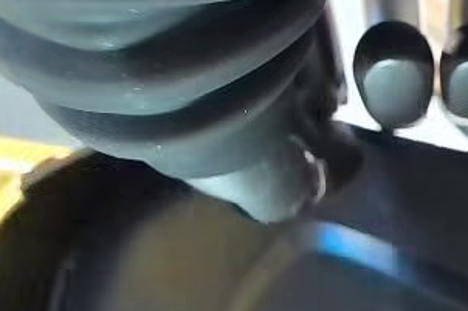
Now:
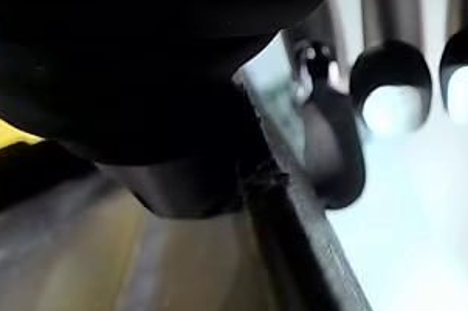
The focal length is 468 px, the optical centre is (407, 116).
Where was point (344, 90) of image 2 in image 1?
moved
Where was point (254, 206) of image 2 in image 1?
on the gripper
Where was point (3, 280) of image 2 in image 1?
out of view
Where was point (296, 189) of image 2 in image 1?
on the gripper
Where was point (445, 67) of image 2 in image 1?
on the gripper
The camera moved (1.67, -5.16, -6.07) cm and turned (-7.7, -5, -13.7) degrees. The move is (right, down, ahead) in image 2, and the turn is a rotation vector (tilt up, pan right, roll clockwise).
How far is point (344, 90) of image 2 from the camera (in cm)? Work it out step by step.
Match in image 1: it moved, so can't triangulate
Estimated depth: about 12.3 cm
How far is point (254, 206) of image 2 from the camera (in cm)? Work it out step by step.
Match in image 1: it moves with the camera, so can't triangulate
Estimated depth: about 8.3 cm
